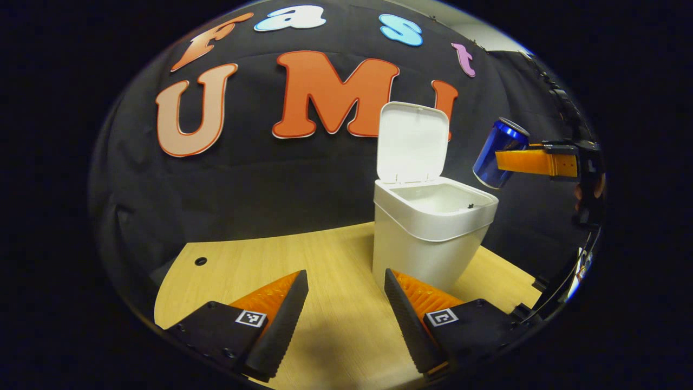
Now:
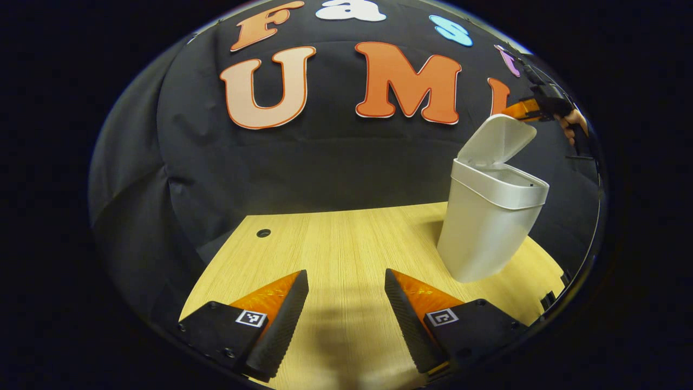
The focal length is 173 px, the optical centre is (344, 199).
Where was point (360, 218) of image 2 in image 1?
[291, 243]
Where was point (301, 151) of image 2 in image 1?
[222, 178]
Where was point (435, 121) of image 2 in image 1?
[363, 135]
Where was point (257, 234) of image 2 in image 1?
[196, 262]
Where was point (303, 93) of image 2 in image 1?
[221, 117]
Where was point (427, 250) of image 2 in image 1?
[361, 275]
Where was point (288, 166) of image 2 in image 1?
[212, 194]
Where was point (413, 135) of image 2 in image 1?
[339, 153]
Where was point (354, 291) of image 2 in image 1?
hidden
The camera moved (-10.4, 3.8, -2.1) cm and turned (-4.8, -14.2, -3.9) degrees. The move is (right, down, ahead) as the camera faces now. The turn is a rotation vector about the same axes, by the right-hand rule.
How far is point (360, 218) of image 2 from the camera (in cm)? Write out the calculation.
In image 1: (291, 243)
Lens distortion: too large to triangulate
Depth by eye ≈ 60.2 cm
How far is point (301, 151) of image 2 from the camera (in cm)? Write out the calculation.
In image 1: (222, 178)
Lens distortion: too large to triangulate
Depth by eye ≈ 48.3 cm
